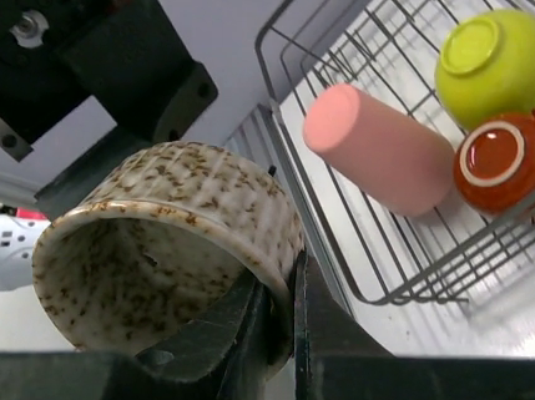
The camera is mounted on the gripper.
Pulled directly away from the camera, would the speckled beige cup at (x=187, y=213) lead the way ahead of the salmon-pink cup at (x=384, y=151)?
No.
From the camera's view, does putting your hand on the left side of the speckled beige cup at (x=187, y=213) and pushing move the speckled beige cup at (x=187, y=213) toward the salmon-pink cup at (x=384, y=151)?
Yes.
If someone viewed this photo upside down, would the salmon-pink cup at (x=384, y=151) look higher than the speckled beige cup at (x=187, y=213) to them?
No.
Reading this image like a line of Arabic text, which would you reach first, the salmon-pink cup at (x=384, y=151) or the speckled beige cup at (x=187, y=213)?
The salmon-pink cup.
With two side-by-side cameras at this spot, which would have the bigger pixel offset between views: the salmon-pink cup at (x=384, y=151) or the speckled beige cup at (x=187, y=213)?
The speckled beige cup.
